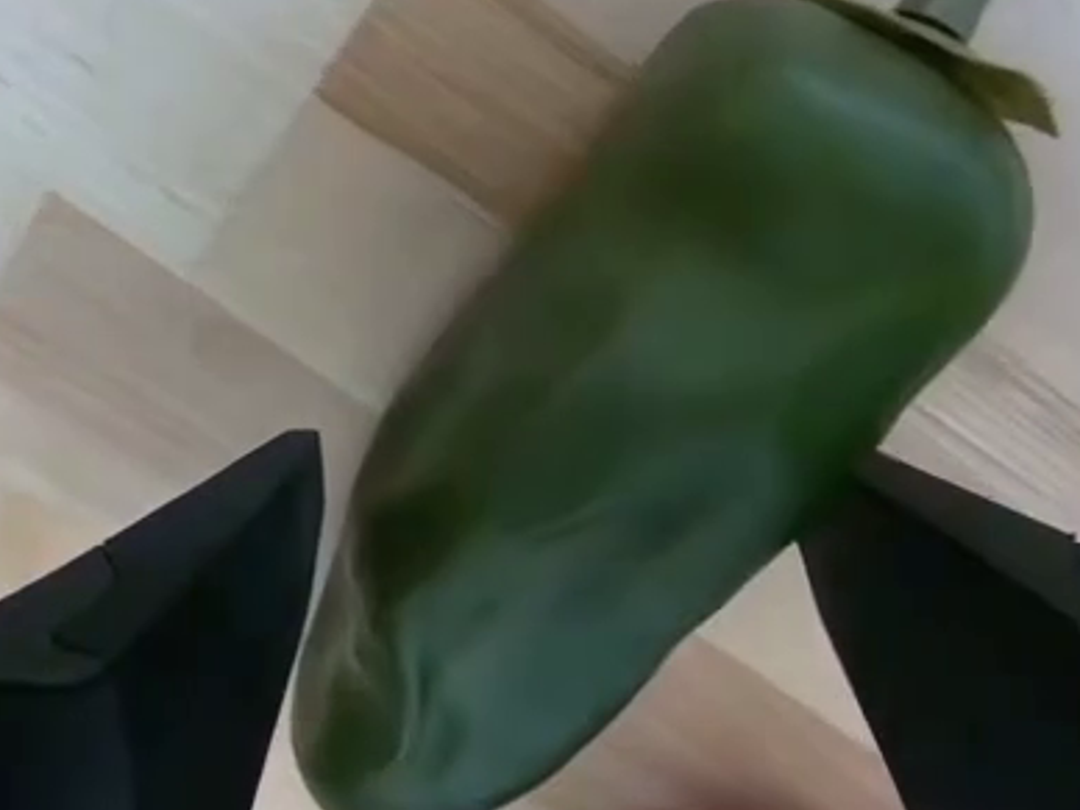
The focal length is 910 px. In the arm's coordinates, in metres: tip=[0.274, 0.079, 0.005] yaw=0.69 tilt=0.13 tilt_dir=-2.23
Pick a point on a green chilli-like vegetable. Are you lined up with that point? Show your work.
Green chilli-like vegetable: pixel (683, 360)
Spot straight below the gripper: (583, 479)
Error right in the image ≈ 0.009 m
Error up in the image ≈ 0.024 m
Image right, in the arm's axes = (cos(yaw), sin(yaw)) = (cos(0.69), sin(0.69)) = (0.771, 0.637)
Image up, in the arm's axes = (-sin(yaw), cos(yaw)) = (-0.637, 0.771)
Move = error right × image right + error up × image up = 0.009 × (0.771, 0.637) + 0.024 × (-0.637, 0.771) = (-0.008, 0.024) m
Target = tip + move = (0.274, 0.079) + (-0.008, 0.024) = (0.266, 0.103) m
Length of the move = √((-0.008)² + 0.024²) = 0.025 m
Lined up (within 0.02 m)? 0.025 ≥ 0.02, so no
